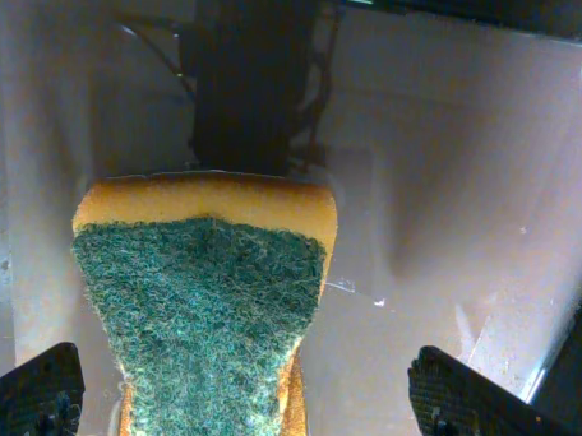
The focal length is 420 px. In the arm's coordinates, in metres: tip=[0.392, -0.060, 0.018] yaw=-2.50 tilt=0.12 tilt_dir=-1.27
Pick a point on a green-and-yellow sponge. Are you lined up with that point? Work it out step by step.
Green-and-yellow sponge: pixel (199, 296)
Spot straight below the gripper: (243, 366)
Gap right in the picture ≈ -0.009 m
Gap up in the picture ≈ 0.023 m
Picture right, in the arm's axes = (cos(yaw), sin(yaw)) = (cos(-2.50), sin(-2.50)) = (-0.801, -0.598)
Picture up, in the arm's axes = (-sin(yaw), cos(yaw)) = (0.598, -0.801)
Move = gap right * picture right + gap up * picture up = -0.009 * (-0.801, -0.598) + 0.023 * (0.598, -0.801) = (0.021, -0.013) m
Goal = tip + move = (0.392, -0.060) + (0.021, -0.013) = (0.413, -0.073) m
Distance to move = sqrt(0.021^2 + (-0.013)^2) = 0.025 m
Lined up (within 0.02 m)? 0.025 >= 0.02, so no
